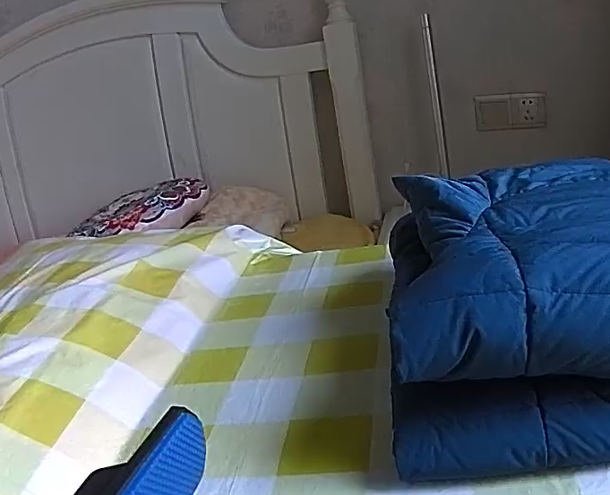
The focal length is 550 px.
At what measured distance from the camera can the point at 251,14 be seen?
1.320m

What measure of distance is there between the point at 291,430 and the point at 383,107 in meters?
1.083

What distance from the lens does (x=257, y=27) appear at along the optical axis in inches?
52.18

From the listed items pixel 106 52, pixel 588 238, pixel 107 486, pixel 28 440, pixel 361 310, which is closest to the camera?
pixel 107 486

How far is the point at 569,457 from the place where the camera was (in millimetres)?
254

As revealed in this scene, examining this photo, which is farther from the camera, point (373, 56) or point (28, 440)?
point (373, 56)

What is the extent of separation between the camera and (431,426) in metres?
0.284

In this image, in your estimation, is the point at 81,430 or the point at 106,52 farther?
the point at 106,52

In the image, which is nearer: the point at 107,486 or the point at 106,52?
the point at 107,486

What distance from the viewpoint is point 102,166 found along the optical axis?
1497mm

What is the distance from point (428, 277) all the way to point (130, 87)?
1326mm

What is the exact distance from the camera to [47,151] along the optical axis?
1524mm

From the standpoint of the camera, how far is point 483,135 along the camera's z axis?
4.245 feet

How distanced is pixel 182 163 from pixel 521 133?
876mm

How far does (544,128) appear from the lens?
49.44 inches

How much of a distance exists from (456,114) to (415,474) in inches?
45.32

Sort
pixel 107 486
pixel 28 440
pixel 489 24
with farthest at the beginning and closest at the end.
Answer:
1. pixel 489 24
2. pixel 28 440
3. pixel 107 486

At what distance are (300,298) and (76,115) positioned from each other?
119.1 centimetres

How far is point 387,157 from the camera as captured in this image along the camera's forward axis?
1.358 meters

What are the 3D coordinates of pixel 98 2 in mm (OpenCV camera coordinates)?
(-593, -656, 1346)

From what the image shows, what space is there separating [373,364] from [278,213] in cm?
93.4

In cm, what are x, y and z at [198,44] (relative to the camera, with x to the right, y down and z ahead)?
(-28.9, -51.2, 134.2)

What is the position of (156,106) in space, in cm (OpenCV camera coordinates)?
(-40.6, -36.8, 141.4)
